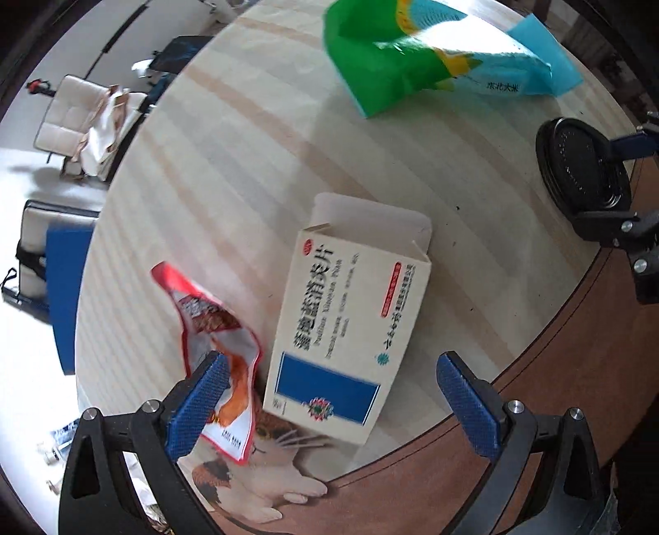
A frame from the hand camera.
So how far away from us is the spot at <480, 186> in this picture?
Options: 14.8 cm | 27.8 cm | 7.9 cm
14.8 cm

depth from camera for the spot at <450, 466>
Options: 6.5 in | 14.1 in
6.5 in

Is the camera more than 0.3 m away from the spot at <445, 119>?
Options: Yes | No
No

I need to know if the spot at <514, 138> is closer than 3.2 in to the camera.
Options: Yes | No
No

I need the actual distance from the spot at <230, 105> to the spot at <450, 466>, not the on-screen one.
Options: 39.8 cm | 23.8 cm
39.8 cm

